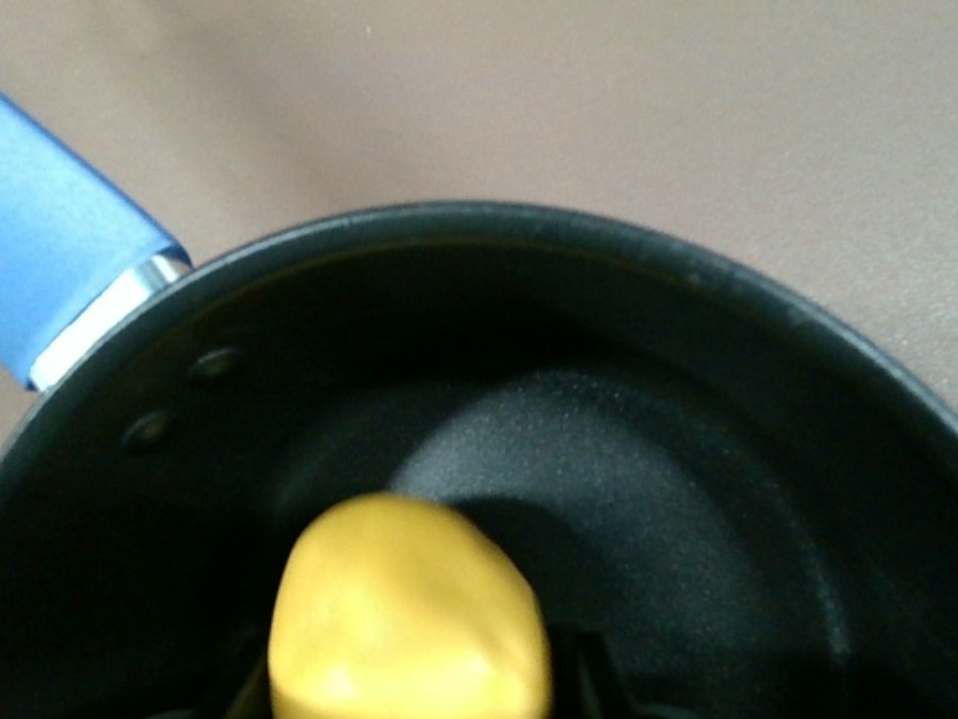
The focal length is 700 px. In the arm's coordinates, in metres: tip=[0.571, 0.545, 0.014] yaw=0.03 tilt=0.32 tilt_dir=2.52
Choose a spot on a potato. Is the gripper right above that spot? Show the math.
Potato: at (407, 667)
Where the gripper would land: (427, 662)
Offset right in the image ~ 0.011 m, ignoring height (the point only appears left of the landing spot because of the viewpoint)
Offset up in the image ~ 0.012 m
Image right, in the arm's axes = (cos(yaw), sin(yaw)) = (cos(0.03), sin(0.03)) = (1.000, 0.030)
Image up, in the arm's axes = (-sin(yaw), cos(yaw)) = (-0.030, 1.000)
Move = offset right * image right + offset up * image up = 0.011 * (1.000, 0.030) + 0.012 * (-0.030, 1.000) = (0.011, 0.012) m
Target = tip + move = (0.571, 0.545) + (0.011, 0.012) = (0.582, 0.557) m
Length of the move = sqrt(0.011**2 + 0.012**2) = 0.016 m
Lined up (within 0.02 m)? 0.016 < 0.02, so yes
